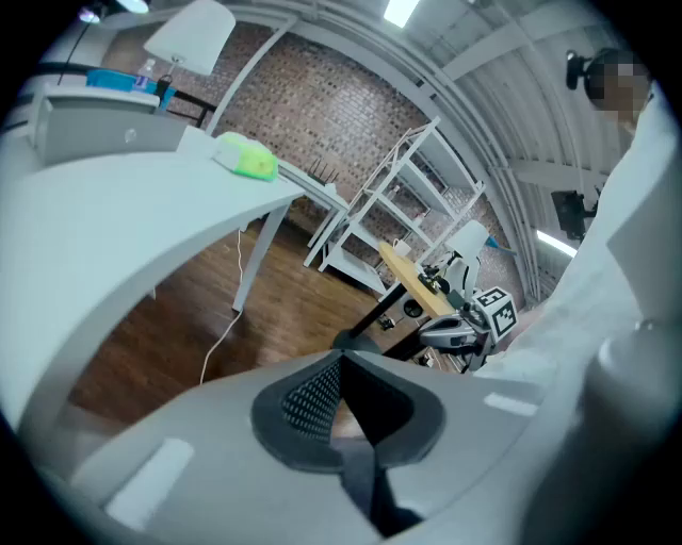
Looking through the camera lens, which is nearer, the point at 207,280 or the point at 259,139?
the point at 207,280

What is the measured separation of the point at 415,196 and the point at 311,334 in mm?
1973

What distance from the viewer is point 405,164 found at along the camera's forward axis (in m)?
1.22

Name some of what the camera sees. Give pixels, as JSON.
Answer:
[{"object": "green tissue pack", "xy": [248, 160]}]

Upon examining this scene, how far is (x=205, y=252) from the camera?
3.081 feet

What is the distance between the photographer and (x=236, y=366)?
0.62 m

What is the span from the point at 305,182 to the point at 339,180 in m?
0.80

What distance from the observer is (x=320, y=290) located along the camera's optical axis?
143.2 cm

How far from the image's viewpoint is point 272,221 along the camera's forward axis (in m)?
0.62

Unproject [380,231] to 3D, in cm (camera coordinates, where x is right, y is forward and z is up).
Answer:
(50.3, 202.4, 52.1)

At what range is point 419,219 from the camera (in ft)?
4.97

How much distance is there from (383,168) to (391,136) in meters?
0.46

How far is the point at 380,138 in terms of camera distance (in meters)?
1.58

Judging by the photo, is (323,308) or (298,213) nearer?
(323,308)

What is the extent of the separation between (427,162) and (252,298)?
228.4 cm

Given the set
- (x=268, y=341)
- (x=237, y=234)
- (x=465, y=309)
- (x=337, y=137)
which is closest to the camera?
(x=465, y=309)

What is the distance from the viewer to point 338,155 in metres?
1.66

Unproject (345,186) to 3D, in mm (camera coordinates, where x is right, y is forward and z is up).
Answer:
(45, 1830, 1035)
